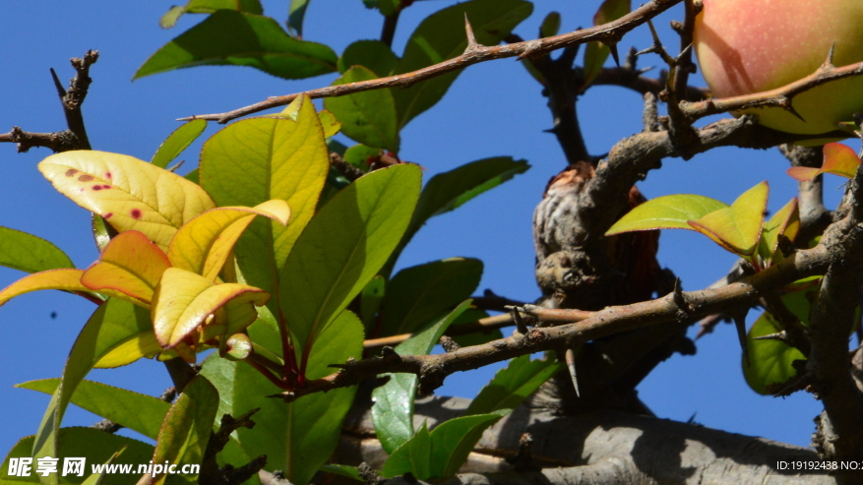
Q: So how far is the glossy green leaf at (267, 178) from the yellow fruit at (781, 15)? Measure in m.
A: The distance of the glossy green leaf at (267, 178) from the yellow fruit at (781, 15) is about 0.184 m.
Q: Who is nearer to the camera, the yellow leaf at (126, 191) or the yellow fruit at (781, 15)?
A: Looking at the yellow leaf at (126, 191) and the yellow fruit at (781, 15), the camera sits closer to the yellow leaf.
Q: Could you estimate how far the glossy green leaf at (267, 178) is from the camera? Measure in m.
A: The camera's distance to the glossy green leaf at (267, 178) comes out to 0.297 m.
Q: Along the viewing direction, how far away is point (625, 161)? Measure in m.
A: Along the camera's viewing axis, point (625, 161) is 0.398 m out.
Q: What's the distance to point (15, 253) from the camera position? Measure in m.
A: The depth of point (15, 253) is 0.316 m.
Q: Distance between the yellow leaf at (126, 191) and point (625, 161) please
Measure in m.
A: The real-world distance between the yellow leaf at (126, 191) and point (625, 161) is approximately 0.182 m.
